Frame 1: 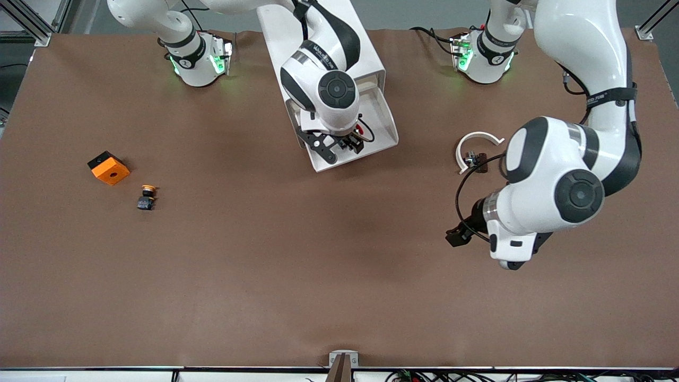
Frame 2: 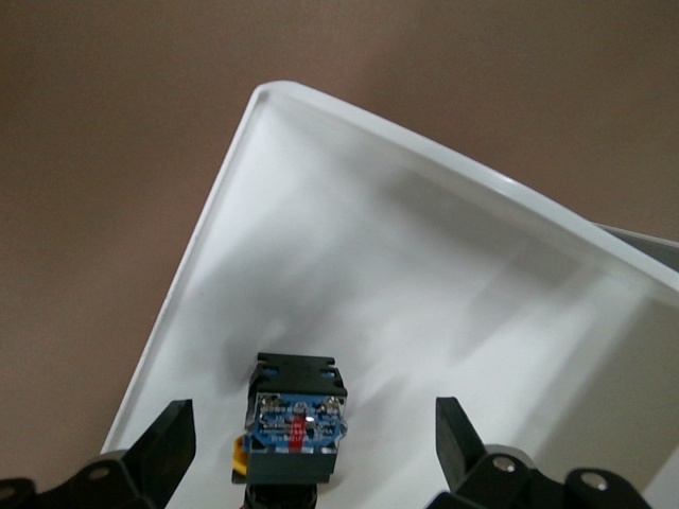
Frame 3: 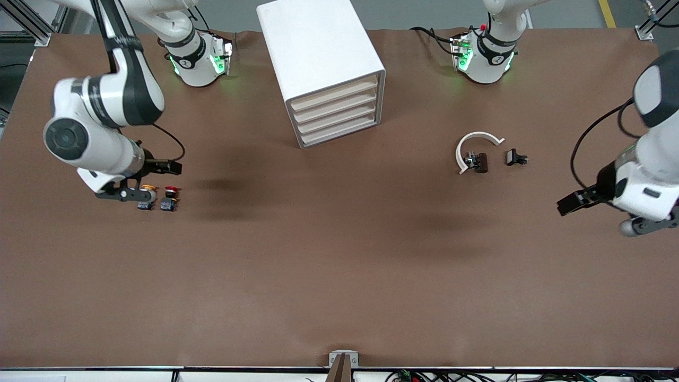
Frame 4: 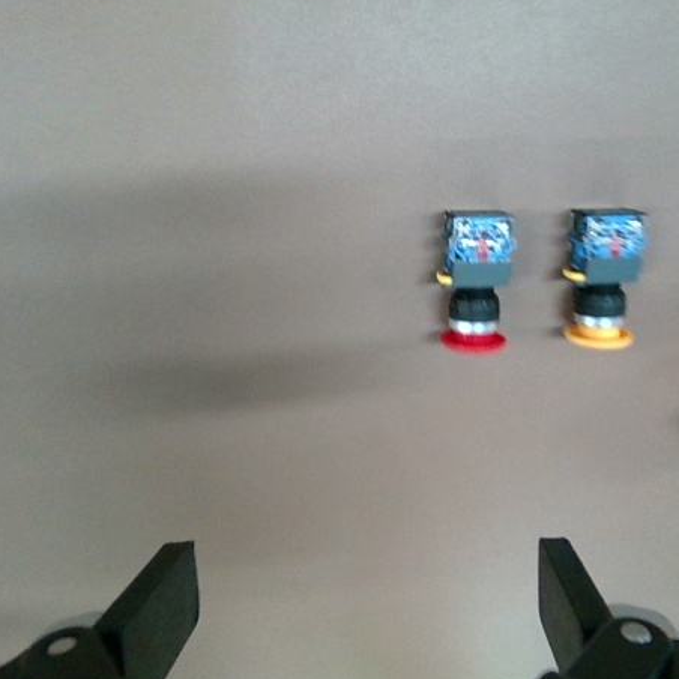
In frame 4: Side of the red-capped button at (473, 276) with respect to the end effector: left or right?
The answer is right.

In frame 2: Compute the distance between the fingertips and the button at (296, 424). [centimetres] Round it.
The fingertips are 2cm from the button at (296, 424).

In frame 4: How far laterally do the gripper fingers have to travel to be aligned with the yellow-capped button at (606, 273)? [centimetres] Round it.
12cm to the right, more or less.

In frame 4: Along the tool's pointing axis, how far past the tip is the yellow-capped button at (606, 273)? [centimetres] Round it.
About 16cm along the axis.

